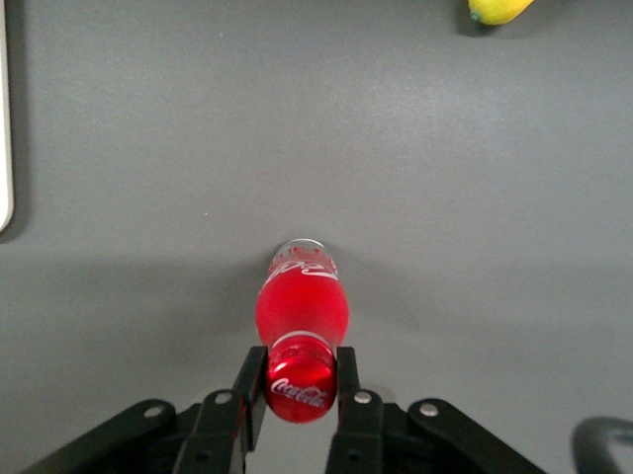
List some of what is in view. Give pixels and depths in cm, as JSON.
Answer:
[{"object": "coke bottle", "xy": [302, 307], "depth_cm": 16.6}]

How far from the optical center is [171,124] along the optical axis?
30.8 cm

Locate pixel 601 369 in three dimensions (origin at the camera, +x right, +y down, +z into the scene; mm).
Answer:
(271, 128, 364)

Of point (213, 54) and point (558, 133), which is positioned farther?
point (558, 133)

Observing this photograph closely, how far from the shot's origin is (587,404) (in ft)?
1.208

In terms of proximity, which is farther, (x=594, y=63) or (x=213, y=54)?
(x=594, y=63)

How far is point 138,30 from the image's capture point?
297mm

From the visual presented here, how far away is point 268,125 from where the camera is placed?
31.3 cm

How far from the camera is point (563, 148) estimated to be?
1.089 feet

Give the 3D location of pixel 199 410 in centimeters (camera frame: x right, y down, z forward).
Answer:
(-3.4, 4.8, 10.5)

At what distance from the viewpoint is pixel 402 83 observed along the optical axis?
31.5 centimetres

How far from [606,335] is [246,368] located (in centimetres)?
37.8

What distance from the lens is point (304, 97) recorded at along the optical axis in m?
0.312

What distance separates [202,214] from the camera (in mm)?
319

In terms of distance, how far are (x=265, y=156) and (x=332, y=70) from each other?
8.9cm

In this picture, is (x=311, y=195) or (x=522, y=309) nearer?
(x=311, y=195)

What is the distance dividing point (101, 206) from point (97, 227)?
0.059 ft

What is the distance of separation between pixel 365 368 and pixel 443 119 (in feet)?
0.756
